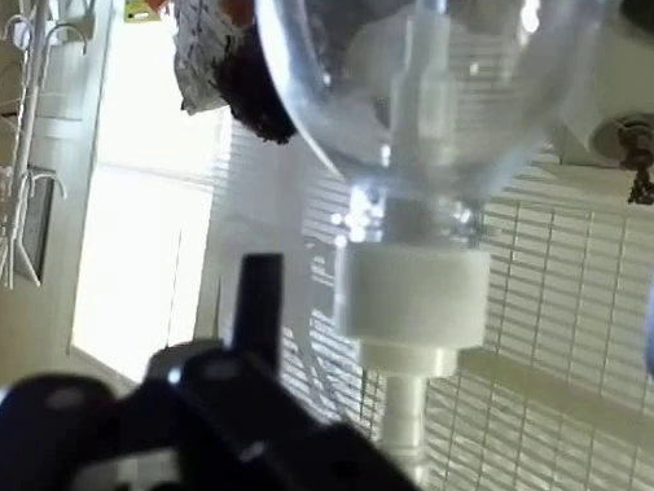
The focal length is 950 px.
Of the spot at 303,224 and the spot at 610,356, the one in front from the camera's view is the spot at 610,356.
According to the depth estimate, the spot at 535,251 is 5.8 feet from the camera.
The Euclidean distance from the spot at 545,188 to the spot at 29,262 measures 7.6 feet.
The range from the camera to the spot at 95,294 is 11.2 feet.
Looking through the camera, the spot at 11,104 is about 13.2 feet away.
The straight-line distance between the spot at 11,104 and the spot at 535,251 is 9.6 feet.
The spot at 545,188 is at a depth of 5.7 feet.
